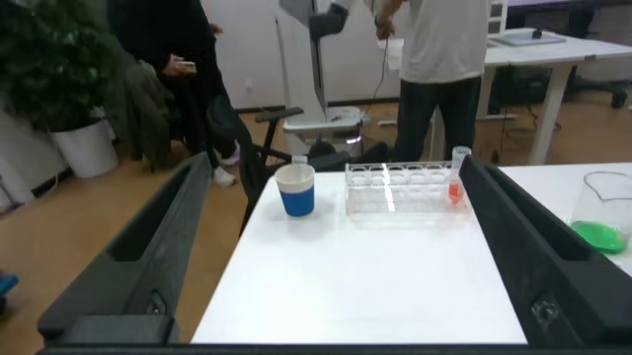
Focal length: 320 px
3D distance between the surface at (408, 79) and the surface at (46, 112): 8 ft
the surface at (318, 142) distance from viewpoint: 7 ft
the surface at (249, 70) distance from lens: 12 ft
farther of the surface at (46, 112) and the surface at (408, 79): the surface at (46, 112)
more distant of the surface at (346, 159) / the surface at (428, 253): the surface at (346, 159)
